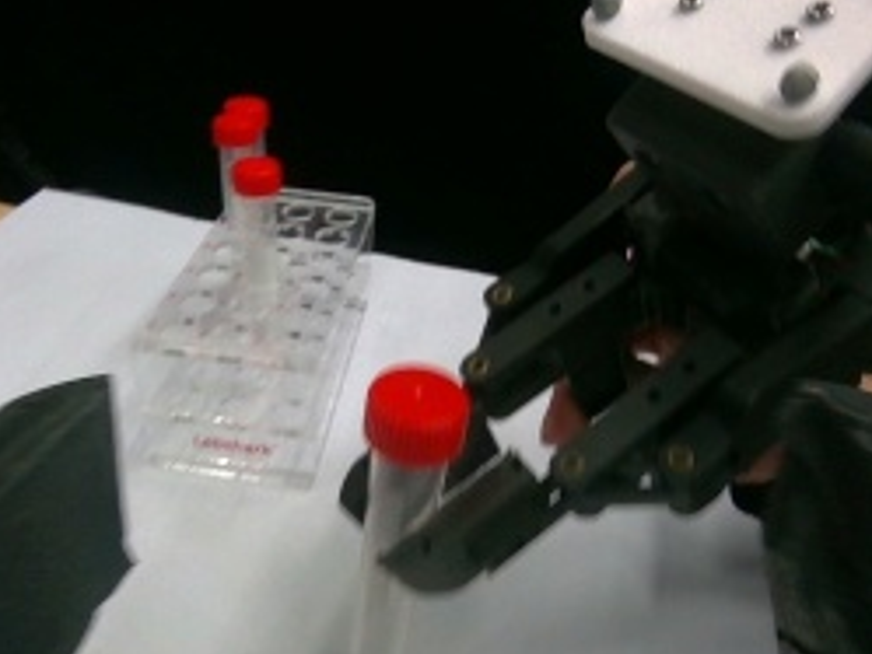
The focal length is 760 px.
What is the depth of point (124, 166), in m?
1.301
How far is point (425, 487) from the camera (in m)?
0.171
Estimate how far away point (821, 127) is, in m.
0.130
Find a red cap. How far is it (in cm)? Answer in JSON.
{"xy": [418, 403], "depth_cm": 15.7}
